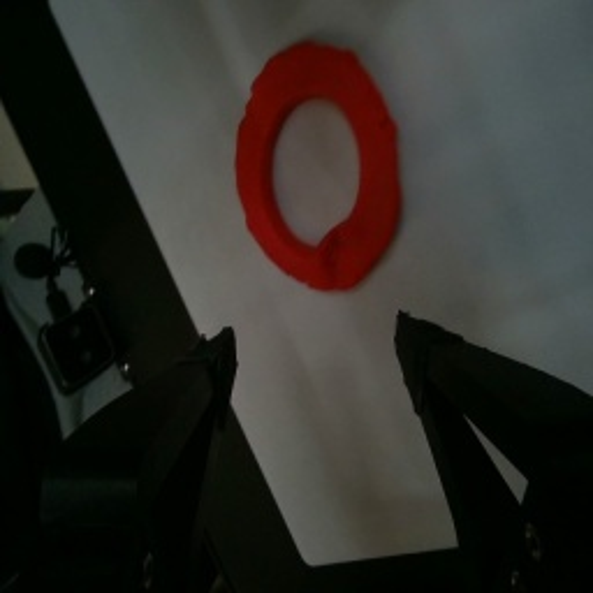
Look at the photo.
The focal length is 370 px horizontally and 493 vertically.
measured depth of the spot at [121, 295] (cm): 28.8
Euclidean distance the excess dough at [318, 163] to the white mat at [499, 255] (cm): 9.2
larger camera distance the spot at [283, 33] or the spot at [174, 425]: spot at [283, 33]
the spot at [436, 151] depth value (cm): 16.2
the excess dough at [318, 163] distance from viewpoint (cm): 18.8
the spot at [228, 531] behind the white mat at [499, 255] (depth) (cm): 12.7
